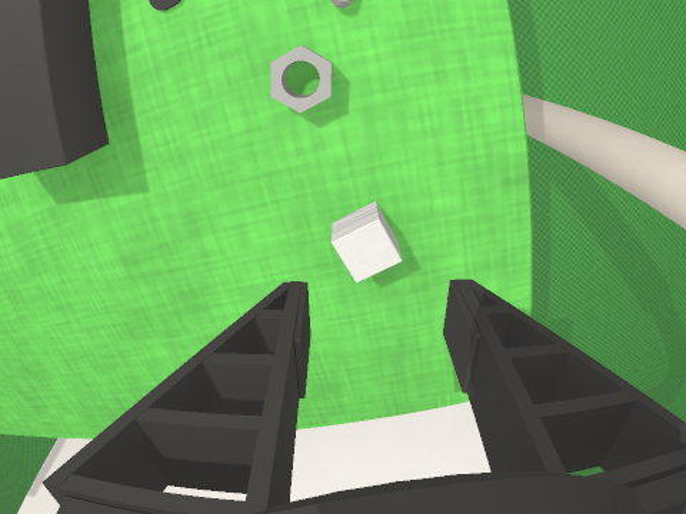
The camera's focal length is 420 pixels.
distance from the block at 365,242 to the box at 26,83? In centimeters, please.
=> That's roughly 21.3 centimeters.
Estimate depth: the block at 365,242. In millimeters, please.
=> The camera is 238 millimeters from the block at 365,242.
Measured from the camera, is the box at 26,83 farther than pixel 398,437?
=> nope
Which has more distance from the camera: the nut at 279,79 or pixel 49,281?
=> That would be pixel 49,281.
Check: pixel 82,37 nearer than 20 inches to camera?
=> yep
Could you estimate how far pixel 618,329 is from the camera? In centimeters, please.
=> I'd estimate 133.7 centimeters.
